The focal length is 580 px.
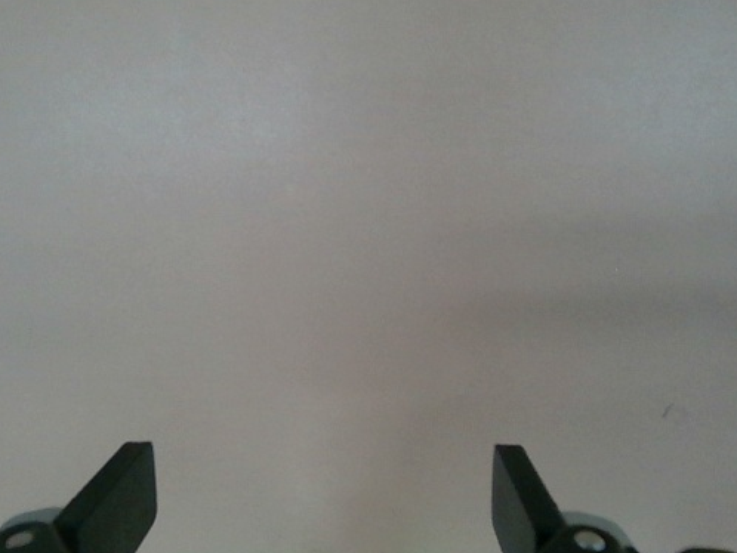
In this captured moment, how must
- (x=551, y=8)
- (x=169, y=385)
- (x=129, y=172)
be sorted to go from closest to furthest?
(x=551, y=8)
(x=129, y=172)
(x=169, y=385)

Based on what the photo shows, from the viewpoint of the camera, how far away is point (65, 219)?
64.2 cm

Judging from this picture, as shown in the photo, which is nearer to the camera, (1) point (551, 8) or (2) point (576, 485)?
(1) point (551, 8)

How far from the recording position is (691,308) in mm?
636

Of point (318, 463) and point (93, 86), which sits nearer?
point (93, 86)

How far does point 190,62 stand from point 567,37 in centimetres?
39.6

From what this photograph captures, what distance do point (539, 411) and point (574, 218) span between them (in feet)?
0.74

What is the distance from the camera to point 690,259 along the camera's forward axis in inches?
24.62

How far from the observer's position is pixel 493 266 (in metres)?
0.63

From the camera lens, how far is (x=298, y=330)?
0.66 m

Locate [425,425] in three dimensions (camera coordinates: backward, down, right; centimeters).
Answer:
(-67.5, 17.3, 6.6)

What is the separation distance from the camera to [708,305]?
0.64 metres

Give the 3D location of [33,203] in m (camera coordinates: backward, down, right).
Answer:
(-0.639, -0.083, -0.381)

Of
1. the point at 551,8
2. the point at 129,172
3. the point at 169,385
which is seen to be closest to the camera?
the point at 551,8

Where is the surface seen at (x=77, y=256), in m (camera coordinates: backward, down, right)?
(-0.650, -0.023, -0.334)

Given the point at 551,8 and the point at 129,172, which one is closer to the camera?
the point at 551,8

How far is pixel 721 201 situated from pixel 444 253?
0.30 meters

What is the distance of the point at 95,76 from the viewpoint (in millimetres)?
608

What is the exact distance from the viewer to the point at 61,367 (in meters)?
0.68

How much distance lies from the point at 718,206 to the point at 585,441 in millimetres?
300

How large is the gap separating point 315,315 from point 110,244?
0.25 m

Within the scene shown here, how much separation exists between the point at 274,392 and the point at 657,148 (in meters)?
0.50

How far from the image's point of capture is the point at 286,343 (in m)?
0.66
